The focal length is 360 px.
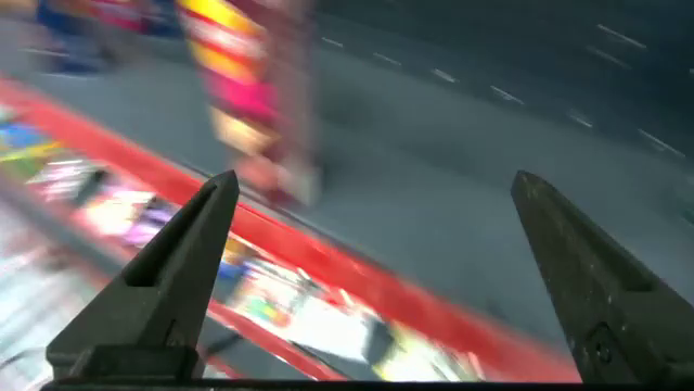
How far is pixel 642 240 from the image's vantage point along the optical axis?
0.33 meters

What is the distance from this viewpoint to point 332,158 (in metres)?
0.37

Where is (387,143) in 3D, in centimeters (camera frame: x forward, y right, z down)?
(39.7, 4.4, -5.8)

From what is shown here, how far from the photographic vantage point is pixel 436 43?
0.46 metres

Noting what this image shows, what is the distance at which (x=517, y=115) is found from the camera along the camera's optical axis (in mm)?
451

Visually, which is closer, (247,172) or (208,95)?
(247,172)

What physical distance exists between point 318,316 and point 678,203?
0.54 m

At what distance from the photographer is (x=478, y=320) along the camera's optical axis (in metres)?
0.27

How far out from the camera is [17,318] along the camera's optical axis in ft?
3.71

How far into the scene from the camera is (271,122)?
23.6 cm

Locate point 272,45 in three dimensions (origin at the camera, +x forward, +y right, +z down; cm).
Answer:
(19.7, -4.2, -8.3)

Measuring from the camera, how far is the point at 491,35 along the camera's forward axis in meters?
0.43

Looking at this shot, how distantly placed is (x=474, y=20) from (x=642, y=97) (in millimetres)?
202

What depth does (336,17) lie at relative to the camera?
512 millimetres

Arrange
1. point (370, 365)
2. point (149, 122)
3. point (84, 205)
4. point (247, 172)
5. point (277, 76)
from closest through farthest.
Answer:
point (277, 76)
point (247, 172)
point (149, 122)
point (370, 365)
point (84, 205)

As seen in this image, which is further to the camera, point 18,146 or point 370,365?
point 18,146

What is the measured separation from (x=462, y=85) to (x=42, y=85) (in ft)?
1.74

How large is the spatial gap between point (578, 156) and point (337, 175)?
277 mm

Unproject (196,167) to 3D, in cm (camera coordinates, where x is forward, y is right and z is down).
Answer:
(35.7, -15.1, -2.9)

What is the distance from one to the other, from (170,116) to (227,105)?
226mm

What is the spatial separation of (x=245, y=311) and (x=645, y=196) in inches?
24.64

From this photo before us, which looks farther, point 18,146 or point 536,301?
point 18,146

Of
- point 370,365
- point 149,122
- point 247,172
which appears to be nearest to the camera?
point 247,172
